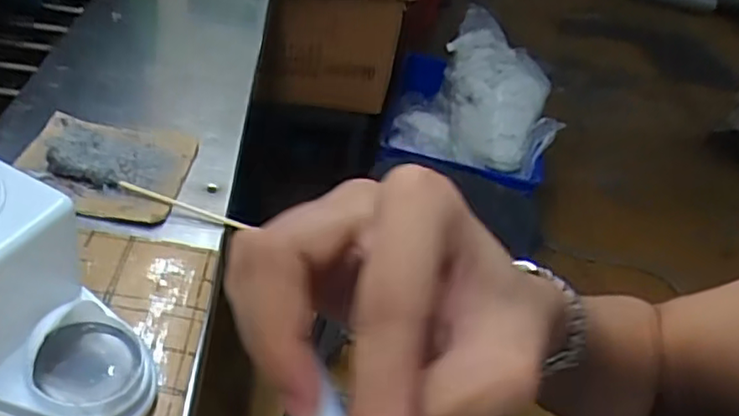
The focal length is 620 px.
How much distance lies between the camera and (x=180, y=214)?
519 mm

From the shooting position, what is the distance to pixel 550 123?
1.829 metres

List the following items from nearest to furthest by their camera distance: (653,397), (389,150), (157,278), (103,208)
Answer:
(653,397)
(157,278)
(103,208)
(389,150)

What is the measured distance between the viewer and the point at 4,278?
0.990ft

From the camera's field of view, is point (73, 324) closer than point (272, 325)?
No

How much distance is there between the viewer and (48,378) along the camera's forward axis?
32.7cm

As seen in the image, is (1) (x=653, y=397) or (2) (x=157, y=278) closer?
(1) (x=653, y=397)

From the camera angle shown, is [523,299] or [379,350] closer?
[379,350]

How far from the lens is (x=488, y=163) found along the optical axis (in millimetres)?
1806

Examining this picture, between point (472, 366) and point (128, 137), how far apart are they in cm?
50.8

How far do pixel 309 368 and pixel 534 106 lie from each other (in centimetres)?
179.9

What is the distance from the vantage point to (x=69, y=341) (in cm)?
35.0

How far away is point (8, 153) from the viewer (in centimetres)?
57.2

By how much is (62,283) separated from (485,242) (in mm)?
285

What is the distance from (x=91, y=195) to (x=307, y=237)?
40.8cm

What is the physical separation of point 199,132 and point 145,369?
325 millimetres

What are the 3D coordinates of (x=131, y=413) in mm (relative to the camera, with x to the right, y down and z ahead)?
(-134, 116, 328)

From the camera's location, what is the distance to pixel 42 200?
0.326 metres

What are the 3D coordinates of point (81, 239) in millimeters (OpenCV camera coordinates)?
(-224, 24, 460)

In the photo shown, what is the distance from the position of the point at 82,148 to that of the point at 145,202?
0.340 feet

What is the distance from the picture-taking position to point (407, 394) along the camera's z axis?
14.4 centimetres

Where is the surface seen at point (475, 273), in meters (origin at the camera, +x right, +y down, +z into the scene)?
(0.031, 0.020, 0.189)

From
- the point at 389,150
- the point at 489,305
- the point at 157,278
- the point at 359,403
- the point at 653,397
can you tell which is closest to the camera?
the point at 359,403
